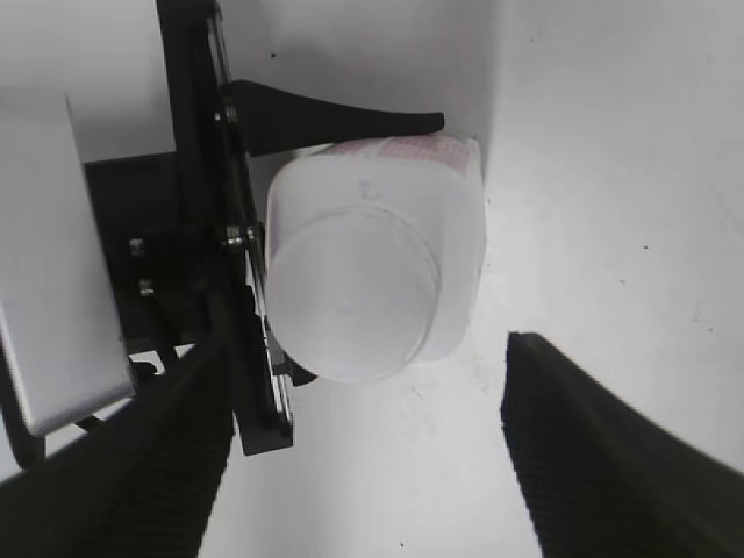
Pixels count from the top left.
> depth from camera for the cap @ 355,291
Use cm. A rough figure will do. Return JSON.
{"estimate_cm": 12}
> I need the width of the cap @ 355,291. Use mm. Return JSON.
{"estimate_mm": 38}
